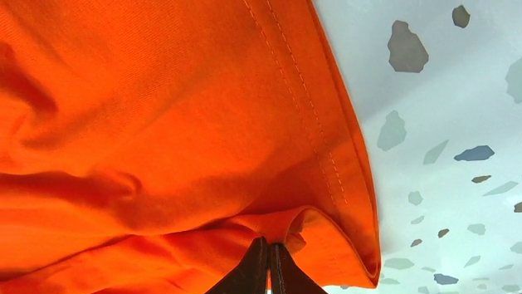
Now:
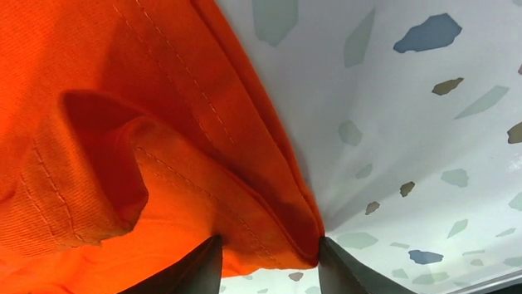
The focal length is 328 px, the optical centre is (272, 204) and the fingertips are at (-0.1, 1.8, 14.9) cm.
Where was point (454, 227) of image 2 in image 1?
[470, 260]
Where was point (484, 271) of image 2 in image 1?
out of view
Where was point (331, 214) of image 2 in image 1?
[387, 244]
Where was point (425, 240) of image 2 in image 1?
[447, 267]
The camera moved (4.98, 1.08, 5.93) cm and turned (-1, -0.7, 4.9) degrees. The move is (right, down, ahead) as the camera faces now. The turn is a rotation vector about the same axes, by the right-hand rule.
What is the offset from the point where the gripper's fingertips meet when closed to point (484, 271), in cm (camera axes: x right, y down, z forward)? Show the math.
Same point in image 1: out of view, so can't triangulate
Depth ≈ 18.4 cm
Right of the camera ≈ 12.1 cm
Down from the camera ≈ 3.8 cm
Offset = (right, down, depth) - fingertips = (12.1, 3.8, 18.4) - (-0.1, 1.8, 14.9) = (12.2, 2.0, 3.5) cm
Between the fingers? no
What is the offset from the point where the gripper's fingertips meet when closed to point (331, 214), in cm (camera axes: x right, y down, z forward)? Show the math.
Same point in image 1: (387, 244)
Lens distortion: small
Corrected for the turn = (387, 244) rotated by (1, 0.7, -4.9) degrees = (394, 228)
Disparity in x = 394 - 331 = 63 px
Pixels from centre = 394 - 272 = 122 px
Depth = (focal length · move right - pixels from centre · move ahead) / disparity = (328 · 4.98 - 122 · 5.93) / 63 = (1633.44 - 723.46) / 63 = 909.98 / 63 = 14.4 cm
Right of the camera = (x - centre x) · depth / focal length = (331 - 272) · 14.4 / 328 = 2.6 cm
Down from the camera = (y - centre y) · depth / focal length = (214 - 204) · 14.4 / 328 = 0.4 cm
Offset = (right, down, depth) - fingertips = (2.6, 0.4, 14.4) - (-0.1, 1.8, 14.9) = (2.7, -1.4, -0.5) cm
Between the fingers? maybe
